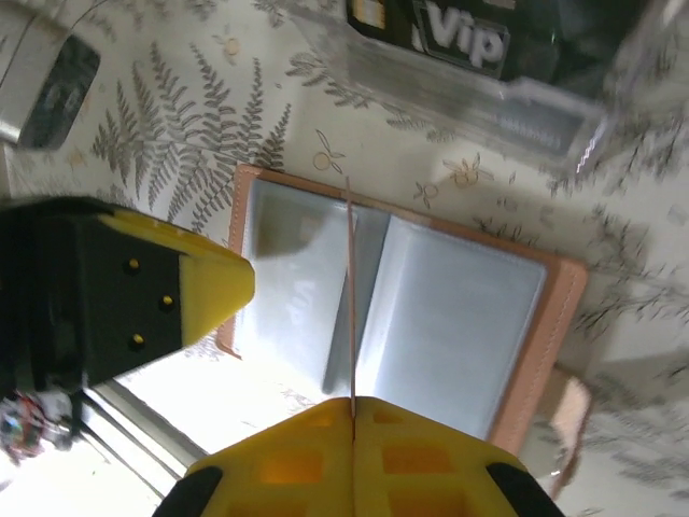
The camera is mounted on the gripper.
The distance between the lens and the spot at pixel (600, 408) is 15 centimeters.
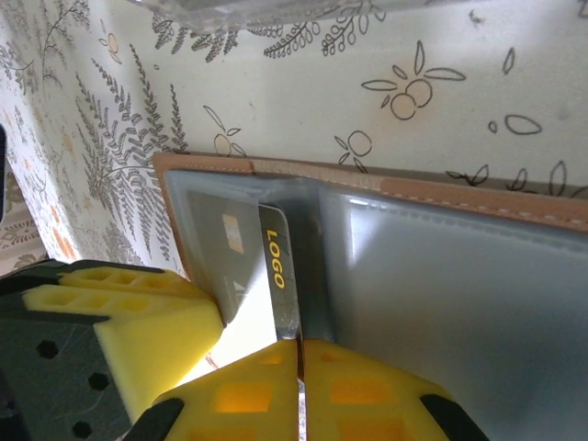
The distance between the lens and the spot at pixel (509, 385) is 7 centimeters.
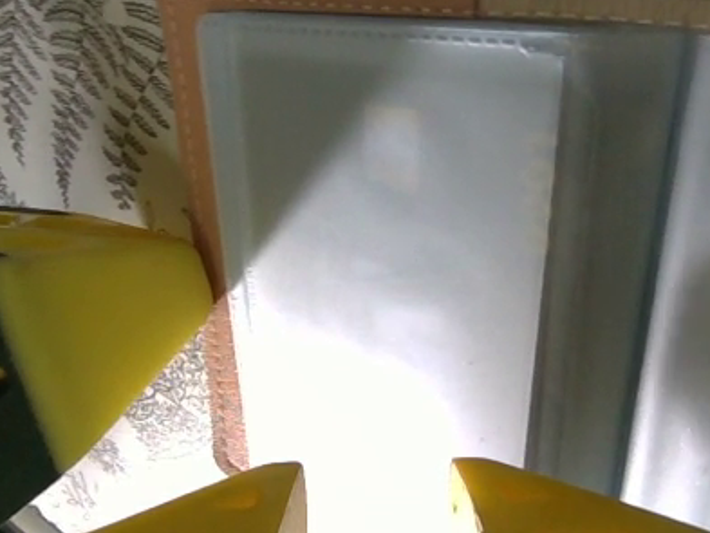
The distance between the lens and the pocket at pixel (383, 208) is 10 centimeters.
